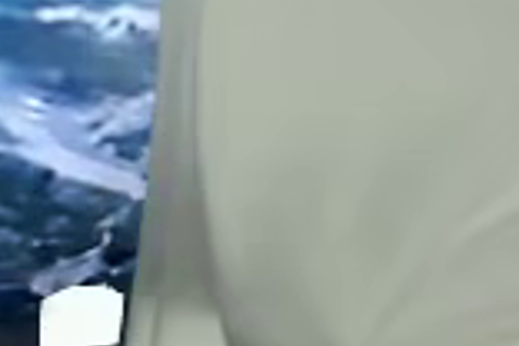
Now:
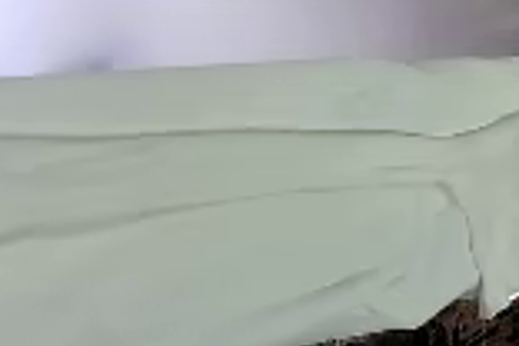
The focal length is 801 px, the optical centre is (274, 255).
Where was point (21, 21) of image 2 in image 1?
out of view
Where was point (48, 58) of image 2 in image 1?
out of view
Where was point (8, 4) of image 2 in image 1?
out of view
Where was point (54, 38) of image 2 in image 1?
out of view
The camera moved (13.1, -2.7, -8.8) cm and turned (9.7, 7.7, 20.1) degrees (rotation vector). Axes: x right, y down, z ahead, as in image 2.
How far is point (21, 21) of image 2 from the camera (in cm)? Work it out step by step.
In image 1: out of view, so can't triangulate
Estimated depth ≈ 36.7 cm
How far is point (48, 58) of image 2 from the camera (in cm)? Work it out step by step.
In image 1: out of view, so can't triangulate
Estimated depth ≈ 37.6 cm
